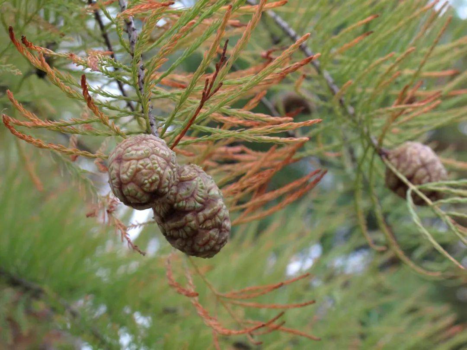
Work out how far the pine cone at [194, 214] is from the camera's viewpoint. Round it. ~20 cm
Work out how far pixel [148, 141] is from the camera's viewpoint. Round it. ~19 cm
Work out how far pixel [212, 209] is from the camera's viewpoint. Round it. ~20 cm
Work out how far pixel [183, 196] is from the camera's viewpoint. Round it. ~20 cm
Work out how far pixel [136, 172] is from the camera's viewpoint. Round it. ~18 cm
